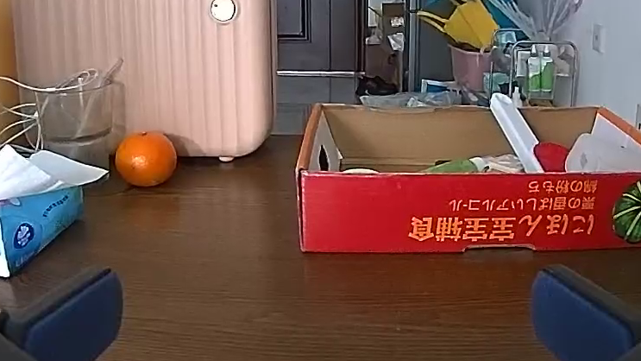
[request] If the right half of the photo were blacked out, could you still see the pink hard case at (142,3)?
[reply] yes
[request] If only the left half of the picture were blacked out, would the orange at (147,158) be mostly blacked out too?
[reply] yes
